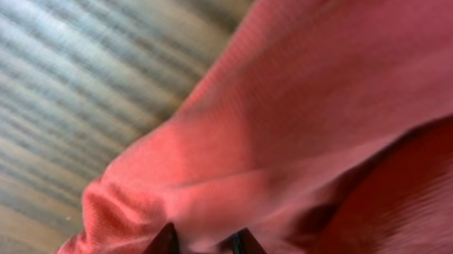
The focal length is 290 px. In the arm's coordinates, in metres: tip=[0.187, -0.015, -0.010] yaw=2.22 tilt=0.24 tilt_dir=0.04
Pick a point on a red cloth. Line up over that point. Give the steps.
Red cloth: pixel (284, 157)
Where the gripper would land: (205, 238)
Gap right in the picture ≈ 0.018 m
Gap up in the picture ≈ 0.039 m
Picture right, in the arm's axes = (cos(yaw), sin(yaw)) = (cos(2.22), sin(2.22)) = (-0.605, 0.797)
Picture up, in the arm's axes = (-sin(yaw), cos(yaw)) = (-0.797, -0.605)
Move = gap right × picture right + gap up × picture up = 0.018 × (-0.605, 0.797) + 0.039 × (-0.797, -0.605) = (-0.042, -0.009) m
New position = tip + move = (0.187, -0.015) + (-0.042, -0.009) = (0.145, -0.024) m
Distance to move = √((-0.042)² + (-0.009)²) = 0.043 m
Lined up to begin with (within 0.02 m)? 0.043 ≥ 0.02, so no
